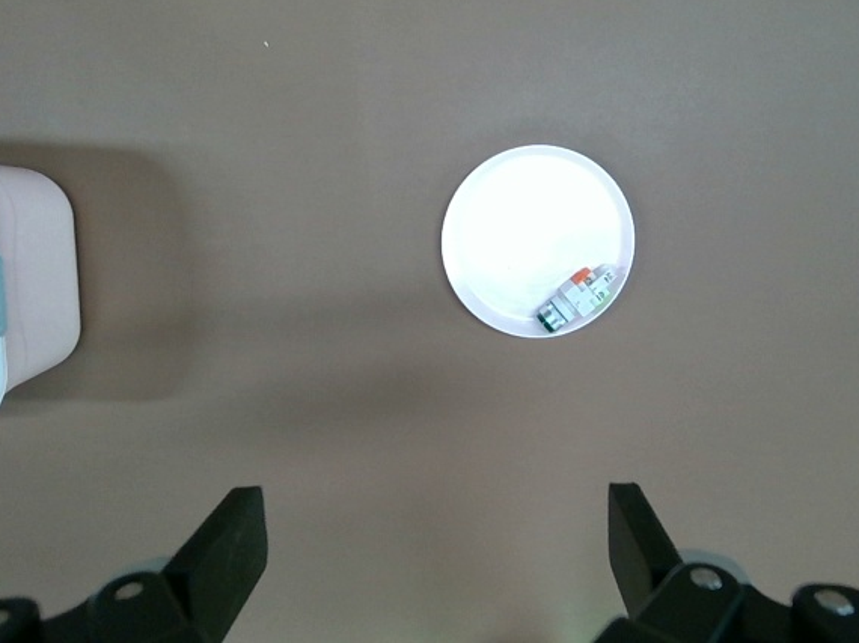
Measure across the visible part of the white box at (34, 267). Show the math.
True span ~ 18.4 cm
Endpoints: (34, 172), (34, 375)
Span in the image = 375 - 172 = 203 px
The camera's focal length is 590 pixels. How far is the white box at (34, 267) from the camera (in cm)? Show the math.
Distance from the camera = focal length * true span / span in the image = 590 * 18.4 / 203 = 53.5 cm
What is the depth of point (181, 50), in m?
0.549
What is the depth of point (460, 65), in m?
0.551
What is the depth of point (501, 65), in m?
0.551
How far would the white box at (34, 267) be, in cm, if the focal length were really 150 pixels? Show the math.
Distance from the camera = focal length * true span / span in the image = 150 * 18.4 / 203 = 13.6 cm
